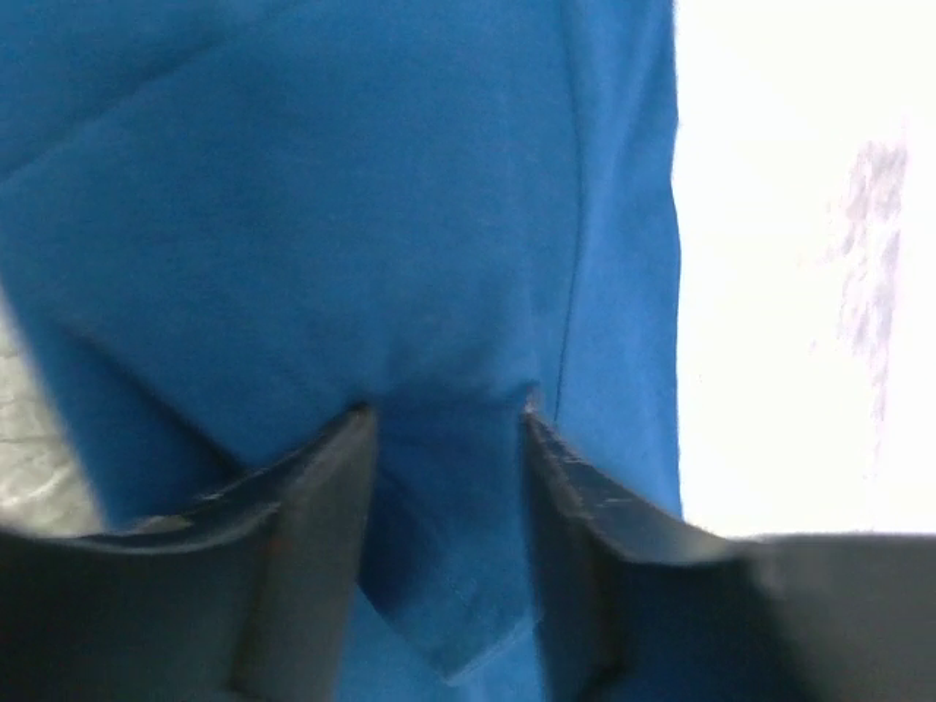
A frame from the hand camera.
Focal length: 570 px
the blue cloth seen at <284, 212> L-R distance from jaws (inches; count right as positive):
-1.3
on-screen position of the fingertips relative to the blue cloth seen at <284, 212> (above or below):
below
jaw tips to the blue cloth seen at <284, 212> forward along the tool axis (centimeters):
2.1
